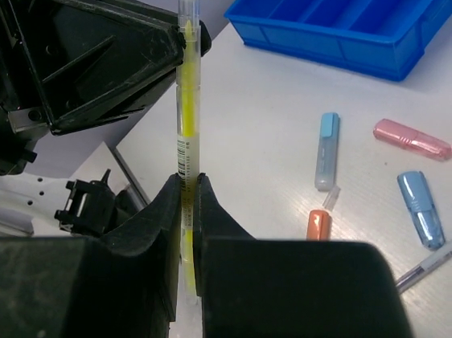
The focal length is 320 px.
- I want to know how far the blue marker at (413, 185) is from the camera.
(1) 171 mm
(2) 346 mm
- 2
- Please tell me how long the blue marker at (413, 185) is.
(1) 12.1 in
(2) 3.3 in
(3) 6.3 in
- 2
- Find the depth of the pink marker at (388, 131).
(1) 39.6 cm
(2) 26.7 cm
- 1
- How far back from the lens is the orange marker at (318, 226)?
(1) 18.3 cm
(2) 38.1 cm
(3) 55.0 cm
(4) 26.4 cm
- 2
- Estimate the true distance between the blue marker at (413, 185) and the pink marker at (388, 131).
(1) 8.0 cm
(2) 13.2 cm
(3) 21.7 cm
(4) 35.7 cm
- 1
